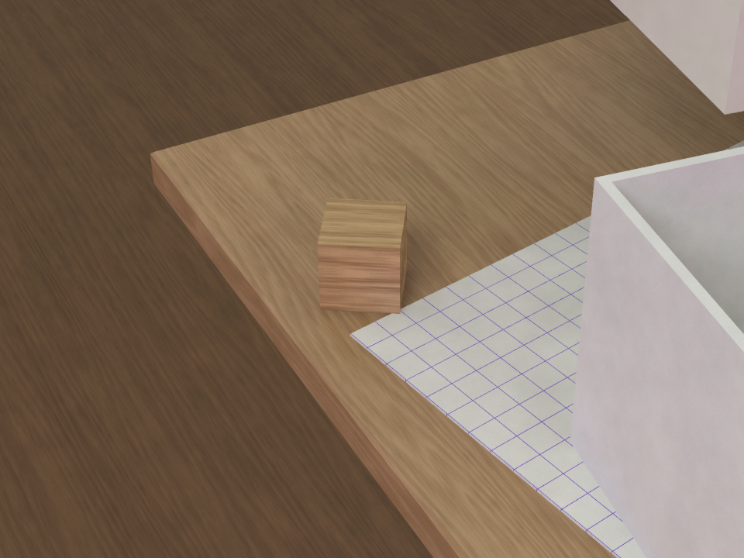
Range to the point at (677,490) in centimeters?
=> 67.8cm
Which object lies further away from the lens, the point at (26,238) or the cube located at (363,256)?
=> The point at (26,238)
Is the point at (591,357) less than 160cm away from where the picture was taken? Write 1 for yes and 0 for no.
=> 1
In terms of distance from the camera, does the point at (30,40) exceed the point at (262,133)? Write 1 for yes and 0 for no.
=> 1
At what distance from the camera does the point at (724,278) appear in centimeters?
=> 75.4cm
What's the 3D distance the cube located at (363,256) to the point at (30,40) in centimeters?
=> 186.6cm
